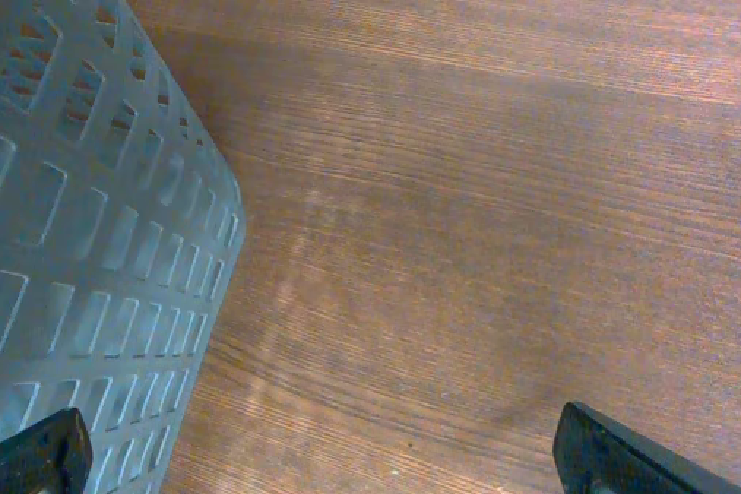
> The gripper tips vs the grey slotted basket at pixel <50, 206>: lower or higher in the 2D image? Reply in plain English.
In the 2D image, the gripper tips appear lower than the grey slotted basket at pixel <50, 206>.
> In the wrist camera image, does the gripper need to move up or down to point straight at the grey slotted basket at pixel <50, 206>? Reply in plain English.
Up, in the camera frame.
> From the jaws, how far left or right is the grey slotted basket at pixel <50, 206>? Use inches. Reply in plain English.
Close to 3.6 inches left.
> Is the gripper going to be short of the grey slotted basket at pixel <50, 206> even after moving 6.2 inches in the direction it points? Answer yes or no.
no
